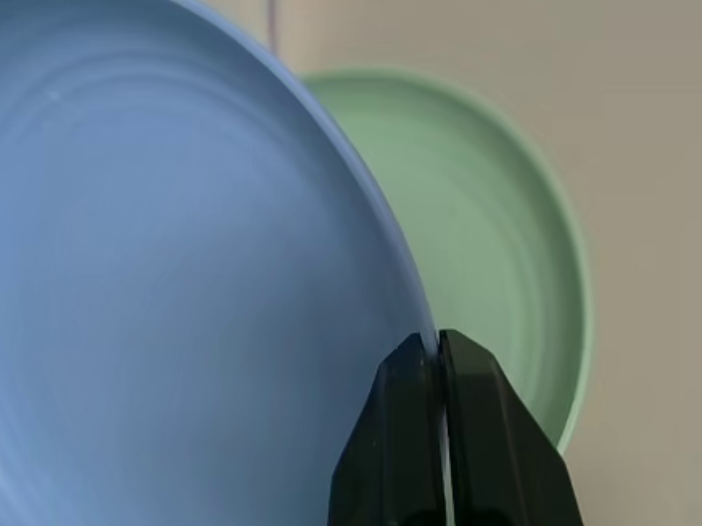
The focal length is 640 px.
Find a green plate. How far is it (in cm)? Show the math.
Pixel: (503, 245)
Opposite edges: (396, 70), (579, 408)
Size in the image = √((579 - 396)² + (408 - 70)²) = 384 px
Actual size ≈ 13.0 cm
Distance = focal length · actual size / size in the image = 640 · 13.0 / 384 = 21.7 cm
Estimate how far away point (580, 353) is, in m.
0.200
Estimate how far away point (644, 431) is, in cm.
20.0
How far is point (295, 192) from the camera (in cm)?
14.6
